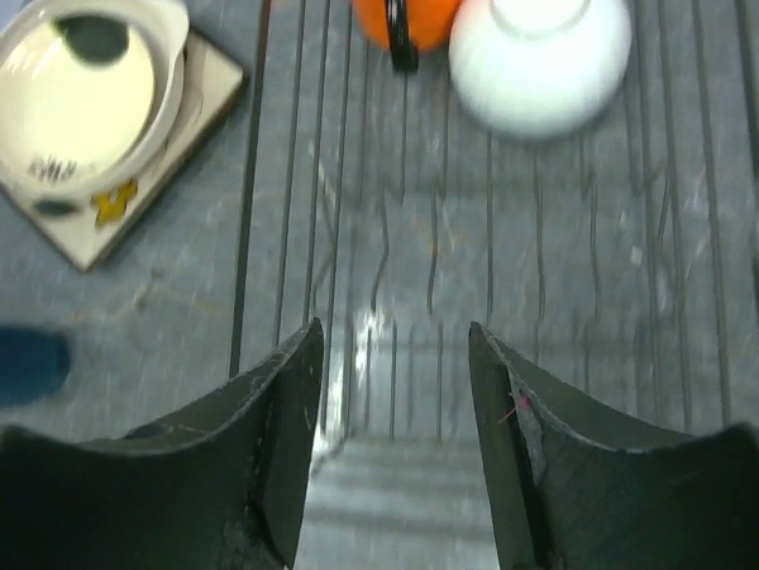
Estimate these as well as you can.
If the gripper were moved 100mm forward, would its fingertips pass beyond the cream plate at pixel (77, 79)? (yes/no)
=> No
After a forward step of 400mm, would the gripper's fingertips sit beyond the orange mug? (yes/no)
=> Yes
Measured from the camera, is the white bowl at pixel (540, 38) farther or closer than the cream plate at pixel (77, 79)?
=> Closer
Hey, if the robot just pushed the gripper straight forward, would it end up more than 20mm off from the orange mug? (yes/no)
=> No
